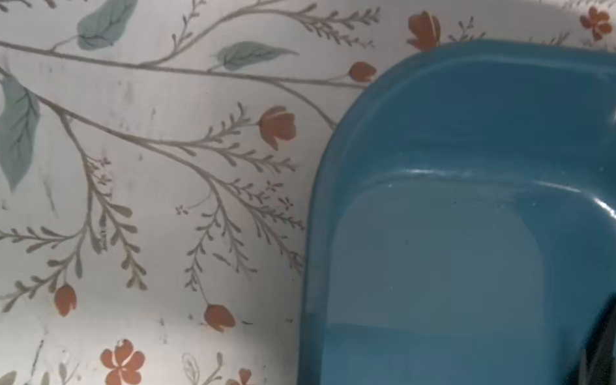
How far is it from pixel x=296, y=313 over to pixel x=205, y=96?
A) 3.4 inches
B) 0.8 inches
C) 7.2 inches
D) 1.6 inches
A)
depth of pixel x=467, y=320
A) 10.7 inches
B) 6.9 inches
B)
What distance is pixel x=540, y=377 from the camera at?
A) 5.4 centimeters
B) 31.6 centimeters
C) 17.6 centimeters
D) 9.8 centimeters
C)
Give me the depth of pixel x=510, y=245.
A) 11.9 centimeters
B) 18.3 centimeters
B)
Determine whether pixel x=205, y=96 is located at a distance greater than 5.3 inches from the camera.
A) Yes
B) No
A)
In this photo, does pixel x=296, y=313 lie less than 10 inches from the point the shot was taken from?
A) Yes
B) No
A)
